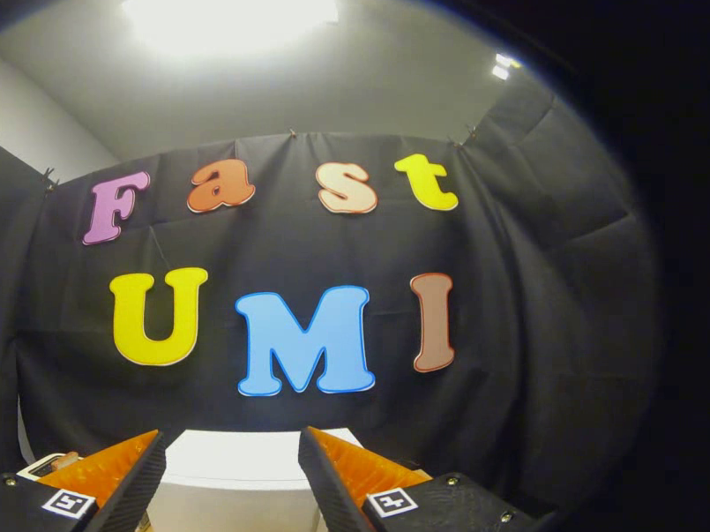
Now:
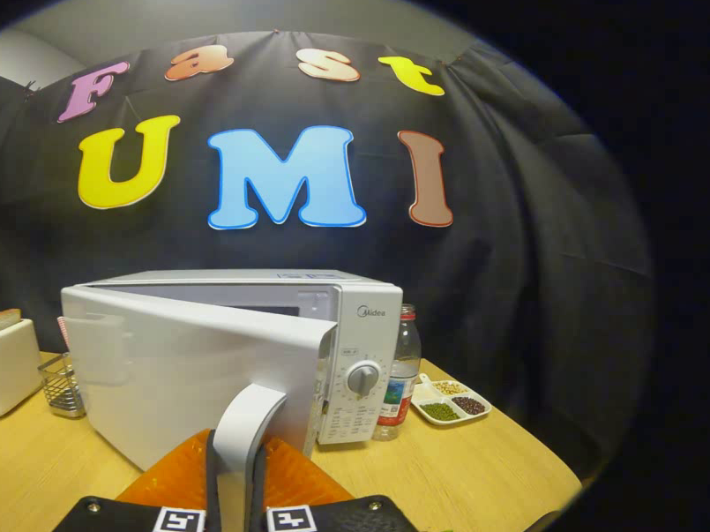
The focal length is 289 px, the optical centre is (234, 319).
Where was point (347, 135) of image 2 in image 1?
[364, 295]
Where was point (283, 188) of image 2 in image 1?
[304, 358]
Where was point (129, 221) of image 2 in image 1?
[165, 373]
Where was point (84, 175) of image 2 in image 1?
[118, 323]
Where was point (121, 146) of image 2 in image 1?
[152, 297]
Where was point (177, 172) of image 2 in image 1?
[207, 330]
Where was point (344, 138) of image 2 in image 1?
[360, 300]
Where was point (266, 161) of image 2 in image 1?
[289, 331]
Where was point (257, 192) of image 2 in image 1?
[281, 363]
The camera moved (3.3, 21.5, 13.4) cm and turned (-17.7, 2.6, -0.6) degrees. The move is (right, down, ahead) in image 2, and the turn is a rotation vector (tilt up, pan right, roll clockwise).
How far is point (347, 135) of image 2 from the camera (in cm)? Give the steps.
Match in image 1: (364, 295)
Lens distortion: too large to triangulate
Depth ≈ 50.4 cm
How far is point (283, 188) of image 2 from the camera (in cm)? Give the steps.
Match in image 1: (304, 358)
Lens distortion: too large to triangulate
Depth ≈ 56.2 cm
